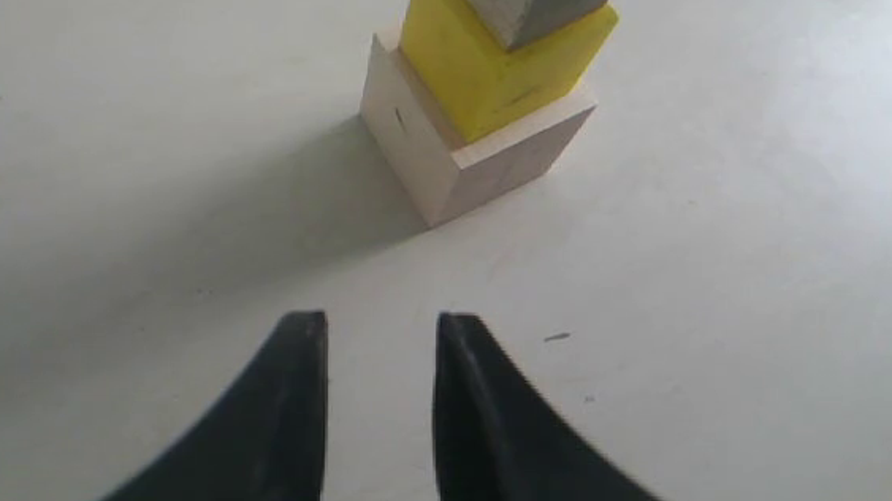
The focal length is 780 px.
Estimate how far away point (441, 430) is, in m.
0.123
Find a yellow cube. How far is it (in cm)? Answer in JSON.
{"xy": [485, 86], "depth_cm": 31.1}
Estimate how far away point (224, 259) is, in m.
0.398
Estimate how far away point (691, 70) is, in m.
0.481
